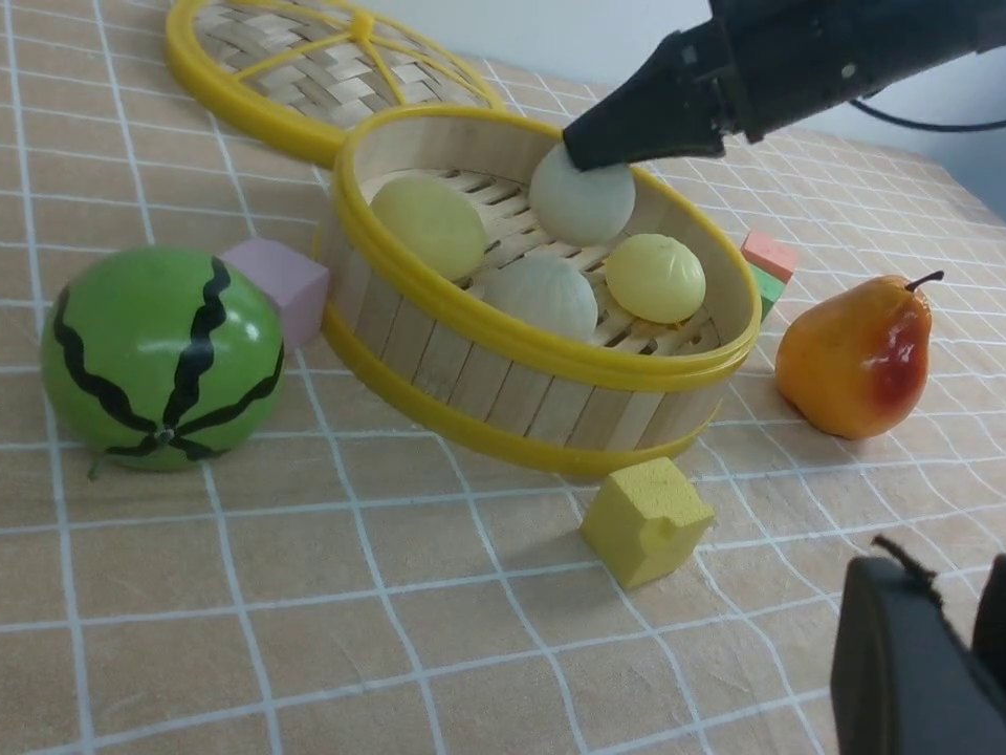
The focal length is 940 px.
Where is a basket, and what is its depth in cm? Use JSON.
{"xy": [570, 407], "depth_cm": 39.9}
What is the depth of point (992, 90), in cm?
112.5
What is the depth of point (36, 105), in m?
0.475
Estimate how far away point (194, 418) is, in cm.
30.3
